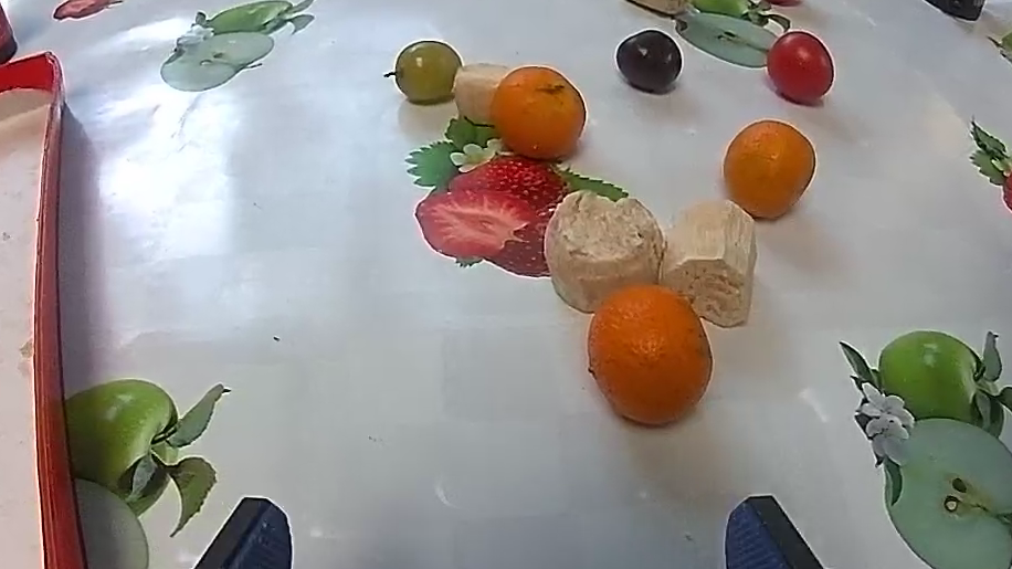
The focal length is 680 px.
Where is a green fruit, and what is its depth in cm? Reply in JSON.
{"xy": [929, 370], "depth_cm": 19.9}
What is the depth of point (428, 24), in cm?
31.9
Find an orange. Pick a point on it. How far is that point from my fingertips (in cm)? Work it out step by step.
Where the fingertips would meet: at (505, 502), depth ~ 13.1 cm
Orange: at (647, 335), depth ~ 16.6 cm
Ahead = object depth - fingertip depth = 16.6 - 13.1 = 3.5 cm
Right of the fingertips ~ 3.5 cm
Down from the fingertips ~ -3.2 cm
Distance = sqrt(ahead**2 + right**2 + down**2) = sqrt(3.5**2 + 3.5**2 + (-3.2)**2) = 5.9 cm
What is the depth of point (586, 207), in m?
0.20
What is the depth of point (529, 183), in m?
0.25
